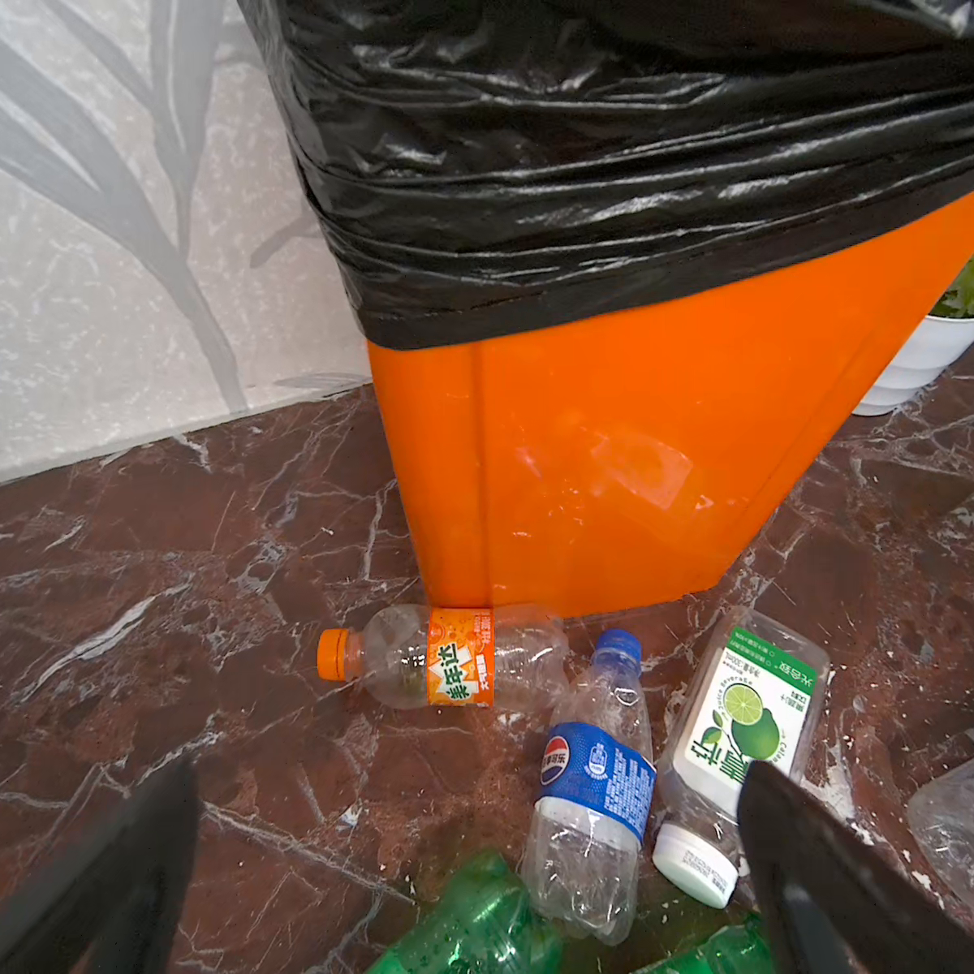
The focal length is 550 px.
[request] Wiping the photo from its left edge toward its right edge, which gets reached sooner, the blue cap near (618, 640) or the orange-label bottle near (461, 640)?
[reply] the orange-label bottle
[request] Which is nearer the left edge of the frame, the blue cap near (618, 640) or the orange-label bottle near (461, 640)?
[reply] the orange-label bottle
